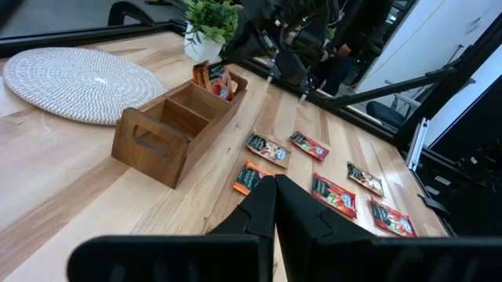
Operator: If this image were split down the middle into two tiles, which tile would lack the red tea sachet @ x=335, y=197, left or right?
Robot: left
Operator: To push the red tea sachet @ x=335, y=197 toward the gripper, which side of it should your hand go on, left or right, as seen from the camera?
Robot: right
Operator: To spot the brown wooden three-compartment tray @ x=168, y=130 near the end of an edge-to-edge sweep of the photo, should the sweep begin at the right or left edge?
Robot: right
